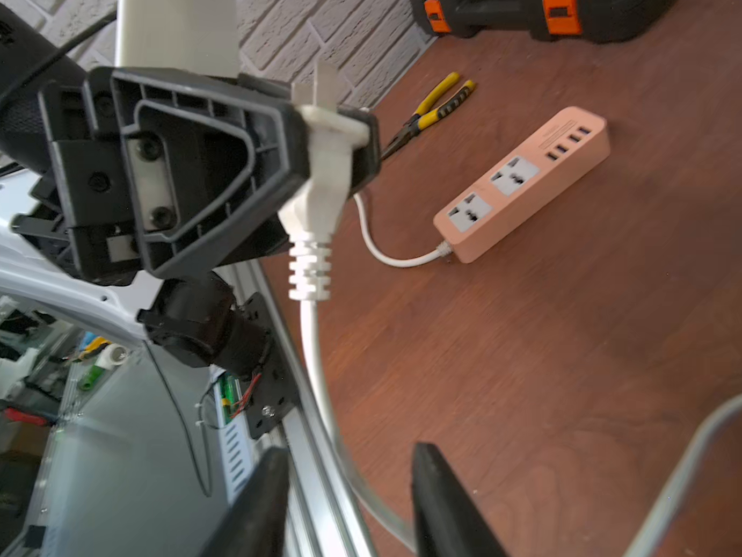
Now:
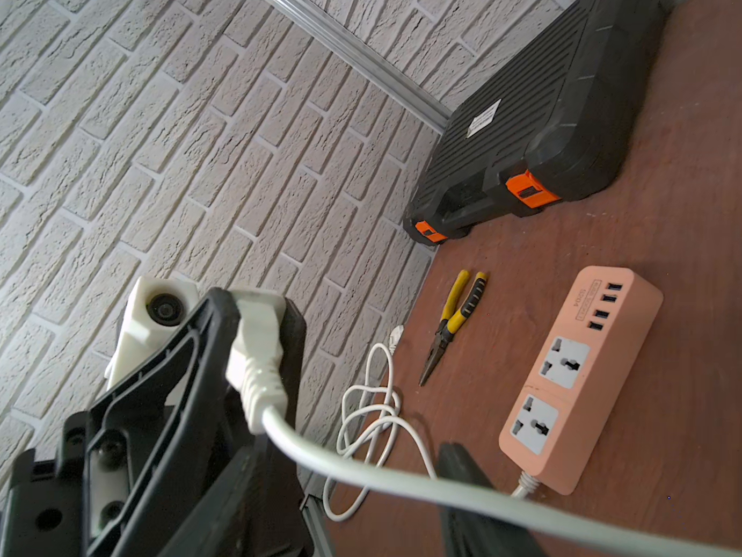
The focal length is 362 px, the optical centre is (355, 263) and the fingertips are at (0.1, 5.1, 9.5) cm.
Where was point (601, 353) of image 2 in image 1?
[544, 177]
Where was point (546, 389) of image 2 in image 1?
[489, 191]
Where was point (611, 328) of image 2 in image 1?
[563, 161]
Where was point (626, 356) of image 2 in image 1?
[559, 186]
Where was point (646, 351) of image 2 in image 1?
[574, 187]
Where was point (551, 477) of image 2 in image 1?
[462, 249]
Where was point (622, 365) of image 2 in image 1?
[552, 191]
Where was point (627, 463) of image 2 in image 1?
[519, 252]
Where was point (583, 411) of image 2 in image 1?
[508, 213]
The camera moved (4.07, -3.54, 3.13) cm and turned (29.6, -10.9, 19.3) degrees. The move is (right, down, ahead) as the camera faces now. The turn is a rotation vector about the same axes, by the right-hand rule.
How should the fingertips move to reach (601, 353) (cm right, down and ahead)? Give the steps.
Match in image 1: (544, 177)
Lens distortion: small, but non-square pixels can throw off triangulation
Depth ≈ 25.7 cm
Right of the camera ≈ 17.6 cm
Down from the camera ≈ 6.0 cm
Offset = (right, down, depth) − fingertips = (17.6, 6.0, 25.7) − (0.1, 5.1, 9.5) = (17.5, 0.9, 16.2) cm
Would the fingertips close on that exact spot? no
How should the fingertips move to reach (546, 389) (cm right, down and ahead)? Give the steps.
Match in image 1: (489, 191)
Lens distortion: small, but non-square pixels can throw off triangulation
Depth ≈ 27.8 cm
Right of the camera ≈ 14.8 cm
Down from the camera ≈ 9.1 cm
Offset = (right, down, depth) − fingertips = (14.8, 9.1, 27.8) − (0.1, 5.1, 9.5) = (14.7, 4.0, 18.3) cm
Would the fingertips close on that exact spot? no
